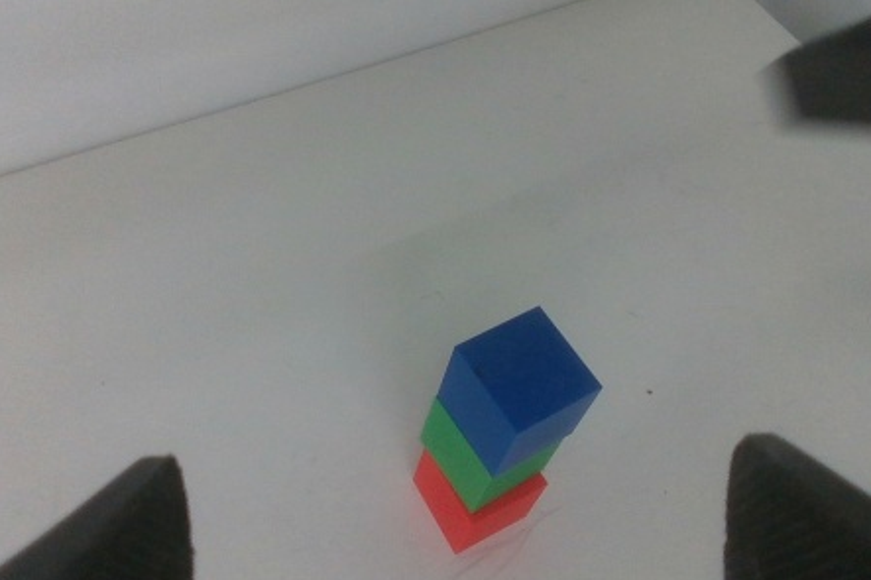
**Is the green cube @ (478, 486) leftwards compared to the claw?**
No

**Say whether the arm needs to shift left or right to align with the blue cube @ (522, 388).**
Right

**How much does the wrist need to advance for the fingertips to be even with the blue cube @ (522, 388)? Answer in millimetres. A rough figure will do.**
254 mm

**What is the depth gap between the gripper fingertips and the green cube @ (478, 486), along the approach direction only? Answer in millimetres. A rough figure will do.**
270 mm

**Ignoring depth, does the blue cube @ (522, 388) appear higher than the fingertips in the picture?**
Yes

